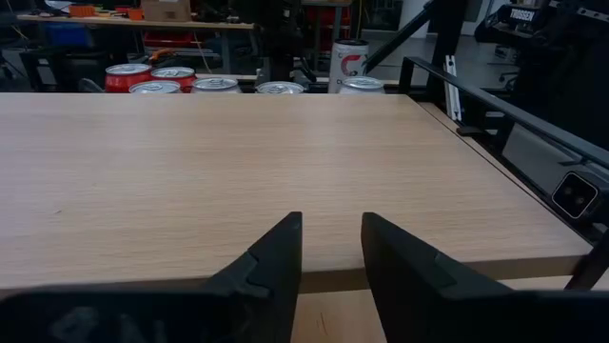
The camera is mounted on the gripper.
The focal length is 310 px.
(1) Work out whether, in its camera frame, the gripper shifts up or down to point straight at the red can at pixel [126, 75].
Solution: up
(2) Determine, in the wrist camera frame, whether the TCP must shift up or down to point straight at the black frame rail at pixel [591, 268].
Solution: down
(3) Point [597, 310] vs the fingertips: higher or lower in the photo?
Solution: lower
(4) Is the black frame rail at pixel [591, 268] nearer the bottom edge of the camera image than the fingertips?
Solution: yes
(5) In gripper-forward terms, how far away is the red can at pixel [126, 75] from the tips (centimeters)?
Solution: 32.0 centimetres
